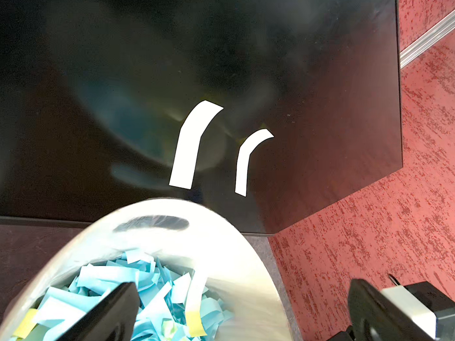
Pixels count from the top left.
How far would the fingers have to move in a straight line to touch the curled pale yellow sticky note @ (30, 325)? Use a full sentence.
From the fingertips, the distance to the curled pale yellow sticky note @ (30, 325) comes to 0.216 m.

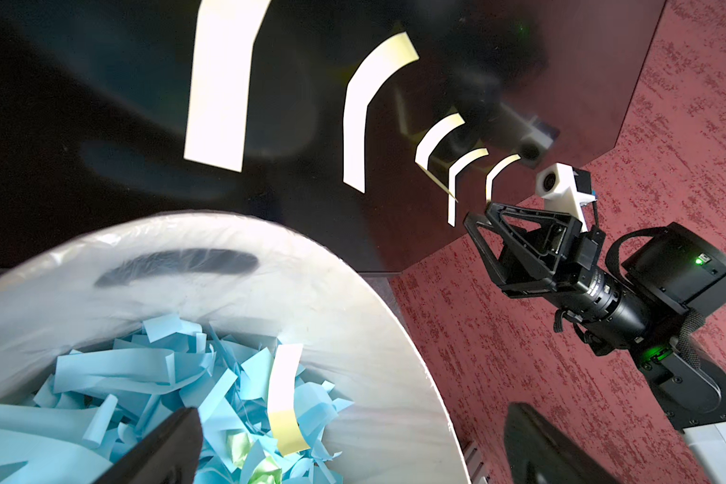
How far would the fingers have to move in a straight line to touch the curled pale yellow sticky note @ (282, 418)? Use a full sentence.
From the fingertips, the distance to the curled pale yellow sticky note @ (282, 418) comes to 0.138 m.

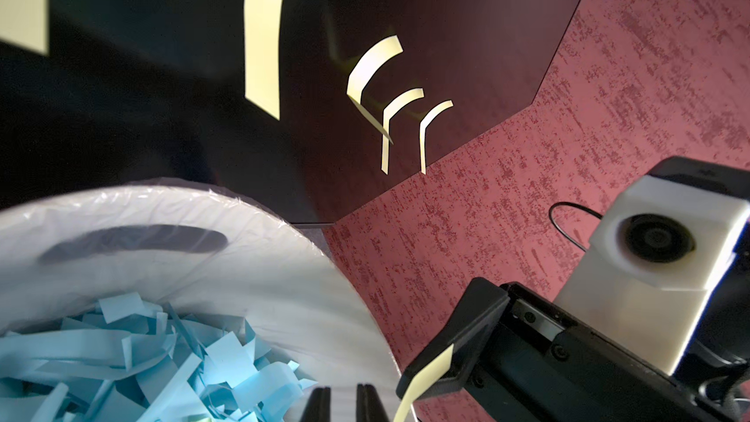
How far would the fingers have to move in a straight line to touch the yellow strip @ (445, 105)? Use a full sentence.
From the fingertips, the distance to the yellow strip @ (445, 105) comes to 0.264 m.

